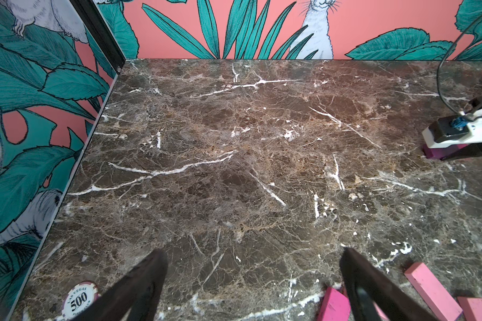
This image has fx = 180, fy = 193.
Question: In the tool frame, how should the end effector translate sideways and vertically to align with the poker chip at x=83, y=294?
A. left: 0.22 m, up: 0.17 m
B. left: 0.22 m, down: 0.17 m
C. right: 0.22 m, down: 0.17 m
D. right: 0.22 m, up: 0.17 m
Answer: B. left: 0.22 m, down: 0.17 m

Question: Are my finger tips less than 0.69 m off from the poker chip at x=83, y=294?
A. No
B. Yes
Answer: B. Yes

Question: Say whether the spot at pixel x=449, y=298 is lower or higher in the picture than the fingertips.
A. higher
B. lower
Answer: B. lower

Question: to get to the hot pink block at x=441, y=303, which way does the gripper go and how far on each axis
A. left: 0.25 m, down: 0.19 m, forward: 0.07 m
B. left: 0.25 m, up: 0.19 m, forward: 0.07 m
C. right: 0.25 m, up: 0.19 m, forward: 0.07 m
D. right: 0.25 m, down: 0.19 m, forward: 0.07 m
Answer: D. right: 0.25 m, down: 0.19 m, forward: 0.07 m

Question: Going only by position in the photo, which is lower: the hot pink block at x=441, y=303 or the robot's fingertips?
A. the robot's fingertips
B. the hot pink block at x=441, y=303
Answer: B. the hot pink block at x=441, y=303

